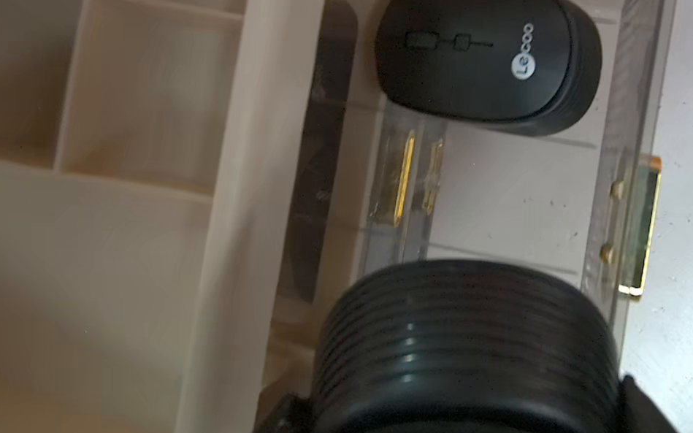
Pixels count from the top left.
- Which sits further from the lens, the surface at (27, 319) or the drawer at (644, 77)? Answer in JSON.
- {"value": "surface at (27, 319)"}
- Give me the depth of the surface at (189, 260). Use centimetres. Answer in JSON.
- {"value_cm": 19.6}
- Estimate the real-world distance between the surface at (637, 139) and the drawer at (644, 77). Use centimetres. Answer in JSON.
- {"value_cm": 2.1}
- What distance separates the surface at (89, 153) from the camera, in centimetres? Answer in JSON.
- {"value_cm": 18.3}
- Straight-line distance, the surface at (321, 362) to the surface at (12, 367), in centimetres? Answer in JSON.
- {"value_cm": 17.6}
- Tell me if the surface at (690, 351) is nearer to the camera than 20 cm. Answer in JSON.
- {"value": false}
